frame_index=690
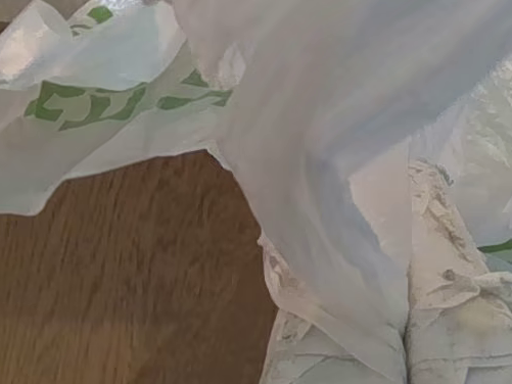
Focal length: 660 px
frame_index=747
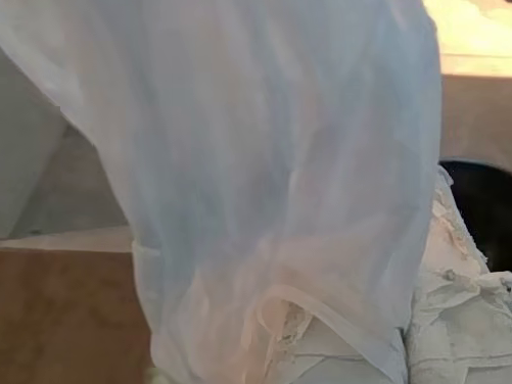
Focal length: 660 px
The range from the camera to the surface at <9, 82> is 41 inches.
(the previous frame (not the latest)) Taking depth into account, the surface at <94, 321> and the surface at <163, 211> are 5 inches apart.
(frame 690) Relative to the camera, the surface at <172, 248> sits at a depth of 28 inches.
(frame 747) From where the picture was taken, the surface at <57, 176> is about 46 inches away.
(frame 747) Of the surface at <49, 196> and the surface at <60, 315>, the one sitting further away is the surface at <49, 196>.
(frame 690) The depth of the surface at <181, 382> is 26 inches.
